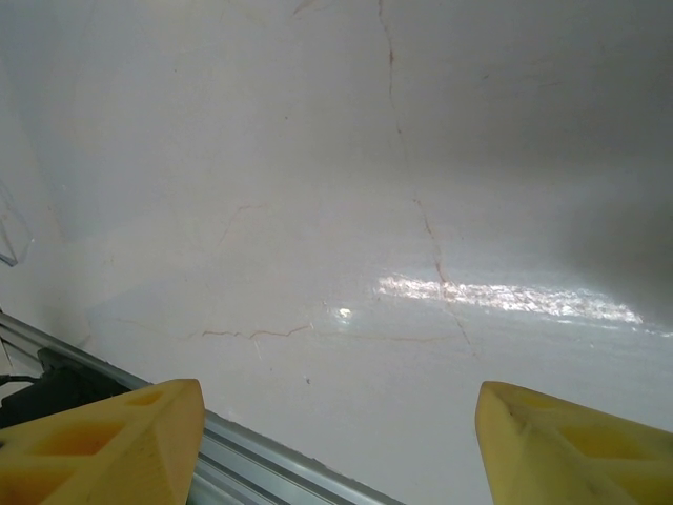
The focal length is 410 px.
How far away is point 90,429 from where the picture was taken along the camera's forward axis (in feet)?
0.24

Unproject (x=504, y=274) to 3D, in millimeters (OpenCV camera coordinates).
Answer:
(55, 7, 132)

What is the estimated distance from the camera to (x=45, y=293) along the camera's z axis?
1.448ft

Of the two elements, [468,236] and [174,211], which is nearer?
[468,236]

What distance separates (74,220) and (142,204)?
11.7 centimetres

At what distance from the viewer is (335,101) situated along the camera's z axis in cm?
15.0

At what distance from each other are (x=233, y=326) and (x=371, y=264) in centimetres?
11.0

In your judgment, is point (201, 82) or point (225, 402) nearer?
point (201, 82)

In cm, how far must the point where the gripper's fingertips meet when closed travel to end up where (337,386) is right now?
10.9

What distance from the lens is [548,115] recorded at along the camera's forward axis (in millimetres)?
112

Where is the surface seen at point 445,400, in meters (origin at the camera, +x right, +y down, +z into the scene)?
(0.044, 0.058, 0.162)

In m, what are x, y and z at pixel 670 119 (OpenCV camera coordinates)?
(0.079, -0.031, 0.097)

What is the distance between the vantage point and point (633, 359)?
117 mm

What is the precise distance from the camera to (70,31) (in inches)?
9.72

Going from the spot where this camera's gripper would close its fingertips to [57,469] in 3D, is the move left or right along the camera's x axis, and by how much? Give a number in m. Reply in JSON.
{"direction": "left", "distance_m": 0.041}

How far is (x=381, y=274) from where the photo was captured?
0.16 m

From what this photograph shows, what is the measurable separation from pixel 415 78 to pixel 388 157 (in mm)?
27

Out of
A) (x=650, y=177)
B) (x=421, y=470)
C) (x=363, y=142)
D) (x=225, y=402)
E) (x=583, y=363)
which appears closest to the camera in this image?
(x=650, y=177)

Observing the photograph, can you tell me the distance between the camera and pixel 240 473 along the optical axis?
29.3cm

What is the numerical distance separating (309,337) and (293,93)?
0.11 meters

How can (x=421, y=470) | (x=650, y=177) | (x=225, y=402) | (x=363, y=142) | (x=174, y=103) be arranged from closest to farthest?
(x=650, y=177)
(x=363, y=142)
(x=421, y=470)
(x=174, y=103)
(x=225, y=402)

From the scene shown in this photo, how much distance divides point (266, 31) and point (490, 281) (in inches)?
4.95

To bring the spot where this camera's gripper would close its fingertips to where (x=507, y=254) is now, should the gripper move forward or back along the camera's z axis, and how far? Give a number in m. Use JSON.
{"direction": "forward", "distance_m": 0.036}

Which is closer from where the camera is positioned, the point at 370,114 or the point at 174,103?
the point at 370,114

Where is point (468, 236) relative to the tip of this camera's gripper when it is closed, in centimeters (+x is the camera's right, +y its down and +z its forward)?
(4.3, -3.9, 4.2)

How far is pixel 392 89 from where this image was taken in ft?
0.45
